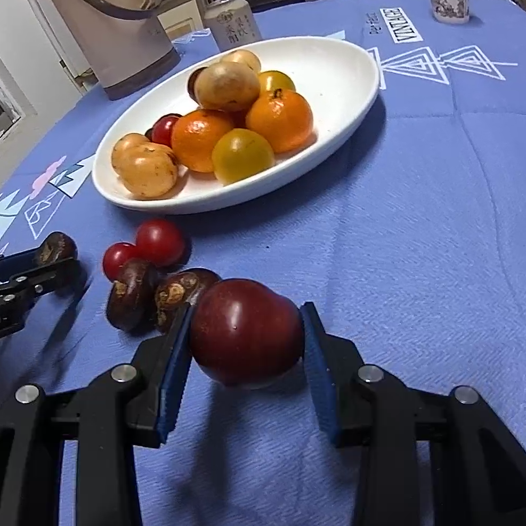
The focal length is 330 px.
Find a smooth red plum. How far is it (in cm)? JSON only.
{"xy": [244, 333], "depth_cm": 9.9}
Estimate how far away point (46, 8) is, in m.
1.111
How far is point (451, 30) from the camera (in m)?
0.292
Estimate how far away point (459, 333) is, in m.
0.113
